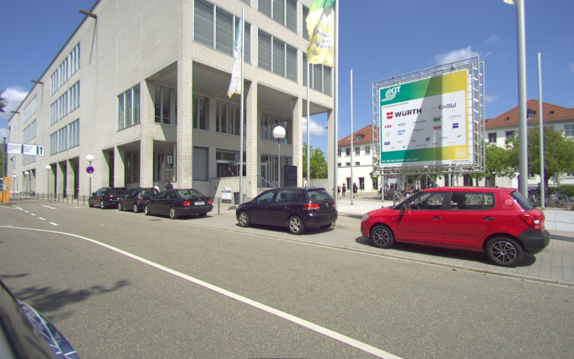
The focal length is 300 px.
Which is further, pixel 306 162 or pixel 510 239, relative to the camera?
pixel 306 162

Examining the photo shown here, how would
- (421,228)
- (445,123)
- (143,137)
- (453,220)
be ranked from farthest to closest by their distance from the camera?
(143,137) > (445,123) > (421,228) > (453,220)

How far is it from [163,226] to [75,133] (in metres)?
32.4

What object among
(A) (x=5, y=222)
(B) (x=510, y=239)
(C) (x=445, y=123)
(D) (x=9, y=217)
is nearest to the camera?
(B) (x=510, y=239)

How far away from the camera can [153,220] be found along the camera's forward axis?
14.5 meters

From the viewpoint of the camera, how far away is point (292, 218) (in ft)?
31.4

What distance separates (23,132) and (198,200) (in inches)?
2686

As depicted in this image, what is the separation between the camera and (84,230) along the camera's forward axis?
34.3ft

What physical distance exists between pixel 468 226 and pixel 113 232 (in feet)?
34.2

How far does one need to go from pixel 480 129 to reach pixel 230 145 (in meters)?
20.9

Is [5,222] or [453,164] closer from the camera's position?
[453,164]

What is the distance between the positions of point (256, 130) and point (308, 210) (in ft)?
46.0

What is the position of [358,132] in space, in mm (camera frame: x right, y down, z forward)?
(18881, -11338, 74798)

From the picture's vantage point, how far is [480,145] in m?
9.31

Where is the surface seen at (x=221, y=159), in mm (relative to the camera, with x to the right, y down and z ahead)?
(-5724, -1769, 27914)

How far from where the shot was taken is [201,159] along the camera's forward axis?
25323mm

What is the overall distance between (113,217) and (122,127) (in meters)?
12.7

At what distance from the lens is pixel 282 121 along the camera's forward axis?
109 ft

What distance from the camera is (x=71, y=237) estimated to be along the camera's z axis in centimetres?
888

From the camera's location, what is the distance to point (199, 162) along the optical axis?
989 inches

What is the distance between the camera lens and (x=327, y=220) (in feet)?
30.9

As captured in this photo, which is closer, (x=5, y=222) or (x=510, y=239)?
(x=510, y=239)

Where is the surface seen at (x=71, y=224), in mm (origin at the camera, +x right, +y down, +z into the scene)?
(-8738, 1857, 12378)
